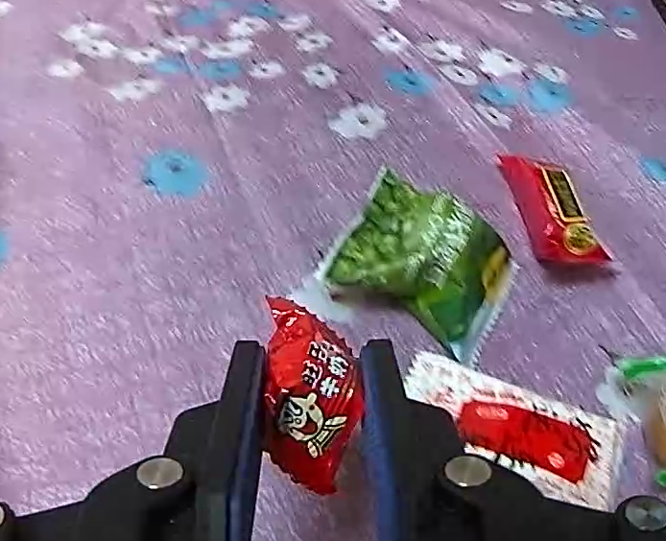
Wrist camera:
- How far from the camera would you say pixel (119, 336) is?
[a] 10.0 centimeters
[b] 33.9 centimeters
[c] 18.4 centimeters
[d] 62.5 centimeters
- [c]
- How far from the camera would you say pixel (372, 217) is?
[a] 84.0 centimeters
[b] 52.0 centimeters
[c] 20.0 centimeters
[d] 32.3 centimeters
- [c]
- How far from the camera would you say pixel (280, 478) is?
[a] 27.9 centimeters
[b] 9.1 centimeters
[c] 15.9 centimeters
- [c]
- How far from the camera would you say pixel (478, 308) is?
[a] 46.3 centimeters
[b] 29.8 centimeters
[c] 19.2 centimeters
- [c]
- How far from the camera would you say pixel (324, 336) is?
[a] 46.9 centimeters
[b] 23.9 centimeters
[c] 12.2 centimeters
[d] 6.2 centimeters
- [c]
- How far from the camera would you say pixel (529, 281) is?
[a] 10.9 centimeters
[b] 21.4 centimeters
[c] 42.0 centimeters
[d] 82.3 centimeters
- [b]
